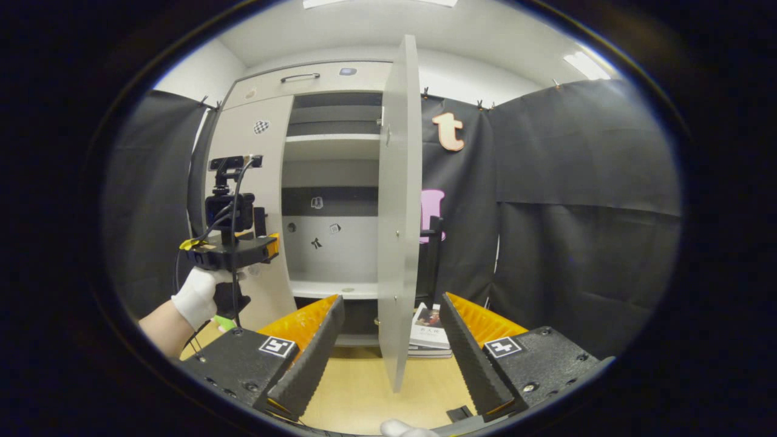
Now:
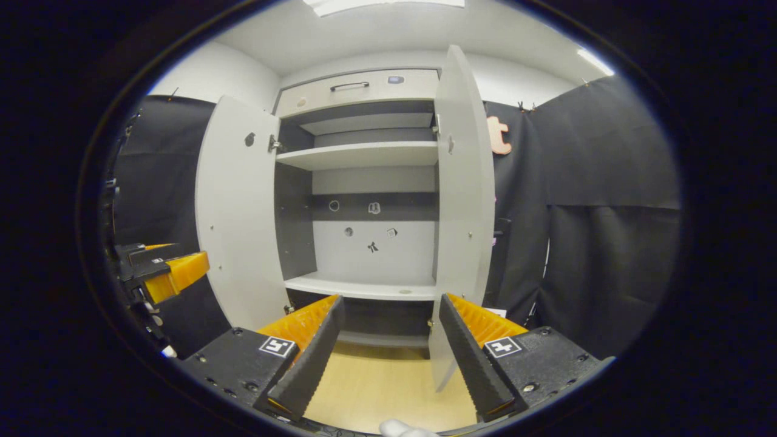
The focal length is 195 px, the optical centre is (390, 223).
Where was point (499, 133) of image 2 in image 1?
[453, 130]
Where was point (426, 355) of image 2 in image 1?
[379, 354]
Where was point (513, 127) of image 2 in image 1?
[468, 124]
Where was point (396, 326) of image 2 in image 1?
[345, 324]
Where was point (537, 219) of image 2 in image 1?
[487, 215]
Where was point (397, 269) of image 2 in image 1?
[341, 266]
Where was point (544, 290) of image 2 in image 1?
[496, 285]
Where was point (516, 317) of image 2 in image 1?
hidden
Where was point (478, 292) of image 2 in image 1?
[408, 290]
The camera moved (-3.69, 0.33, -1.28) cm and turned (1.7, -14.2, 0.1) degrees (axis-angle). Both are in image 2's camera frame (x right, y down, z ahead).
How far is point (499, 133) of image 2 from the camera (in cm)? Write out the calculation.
Match in image 1: (453, 130)
Lens distortion: too large to triangulate
Estimated depth ≈ 90.2 cm
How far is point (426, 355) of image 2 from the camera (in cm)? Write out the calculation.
Match in image 1: (379, 354)
Lens distortion: too large to triangulate
Estimated depth ≈ 62.2 cm
